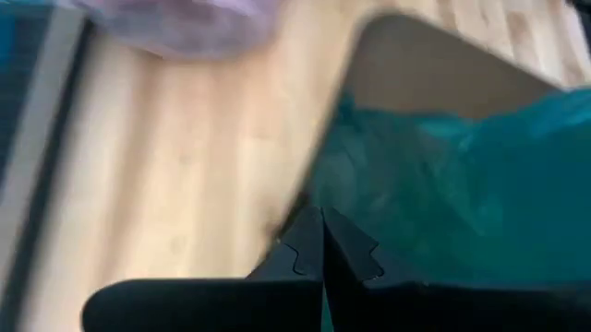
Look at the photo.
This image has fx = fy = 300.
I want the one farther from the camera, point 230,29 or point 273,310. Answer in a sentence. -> Point 230,29 is more distant.
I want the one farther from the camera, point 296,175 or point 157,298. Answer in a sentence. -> Point 296,175 is more distant.
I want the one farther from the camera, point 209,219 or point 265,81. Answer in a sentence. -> Point 265,81 is more distant.
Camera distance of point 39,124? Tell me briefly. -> 0.318 meters from the camera.
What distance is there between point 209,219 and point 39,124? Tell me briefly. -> Just about 0.208 meters.
